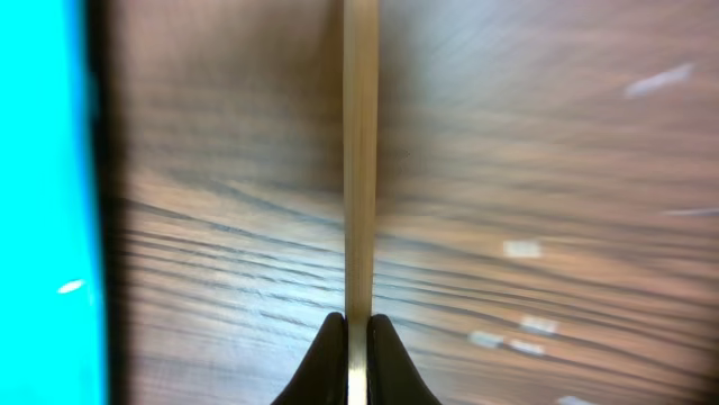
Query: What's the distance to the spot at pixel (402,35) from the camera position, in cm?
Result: 10.0 centimetres
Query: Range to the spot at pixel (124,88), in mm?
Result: 105 millimetres
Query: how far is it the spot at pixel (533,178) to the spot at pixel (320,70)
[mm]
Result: 71 millimetres
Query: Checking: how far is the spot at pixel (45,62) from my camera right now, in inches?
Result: 4.0 inches
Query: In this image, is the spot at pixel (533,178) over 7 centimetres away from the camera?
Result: Yes
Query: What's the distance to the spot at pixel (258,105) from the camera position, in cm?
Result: 10.6 centimetres
